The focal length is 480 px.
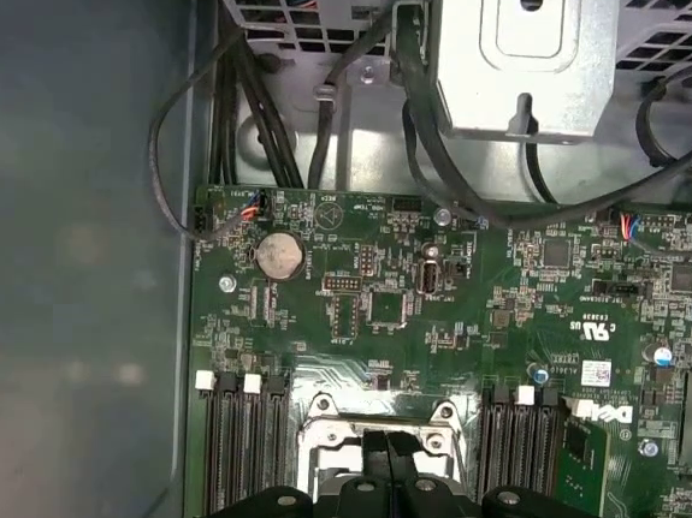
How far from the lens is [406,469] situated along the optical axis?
12.4 cm

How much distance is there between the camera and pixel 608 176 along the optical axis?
8.71 inches

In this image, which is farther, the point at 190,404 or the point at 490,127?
the point at 190,404

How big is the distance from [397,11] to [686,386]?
0.662 ft

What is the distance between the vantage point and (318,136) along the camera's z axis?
0.23m

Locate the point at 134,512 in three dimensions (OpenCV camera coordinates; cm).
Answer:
(-8.0, 9.6, 17.8)

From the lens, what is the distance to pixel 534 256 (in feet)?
0.69

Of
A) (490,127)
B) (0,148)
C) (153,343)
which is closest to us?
(0,148)

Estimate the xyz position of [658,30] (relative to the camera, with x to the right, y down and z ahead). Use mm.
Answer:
(116, -85, 175)

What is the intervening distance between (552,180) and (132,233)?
182 mm

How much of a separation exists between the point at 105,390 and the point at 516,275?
0.17m

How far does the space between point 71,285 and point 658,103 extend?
25.4 centimetres

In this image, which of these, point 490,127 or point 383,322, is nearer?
point 490,127

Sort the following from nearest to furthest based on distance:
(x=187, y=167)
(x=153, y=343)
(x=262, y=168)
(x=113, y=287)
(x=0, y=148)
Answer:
1. (x=0, y=148)
2. (x=113, y=287)
3. (x=153, y=343)
4. (x=187, y=167)
5. (x=262, y=168)

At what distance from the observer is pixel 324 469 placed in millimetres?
210

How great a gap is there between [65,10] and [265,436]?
17.5 cm

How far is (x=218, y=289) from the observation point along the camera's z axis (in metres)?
0.22

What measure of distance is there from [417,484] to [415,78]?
0.11 metres

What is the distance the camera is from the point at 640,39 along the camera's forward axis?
183mm

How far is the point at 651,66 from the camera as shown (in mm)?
207

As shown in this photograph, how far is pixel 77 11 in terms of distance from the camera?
0.13 metres

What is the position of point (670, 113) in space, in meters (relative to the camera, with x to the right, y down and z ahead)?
(0.153, -0.069, 0.221)

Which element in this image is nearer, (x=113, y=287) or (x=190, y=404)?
(x=113, y=287)
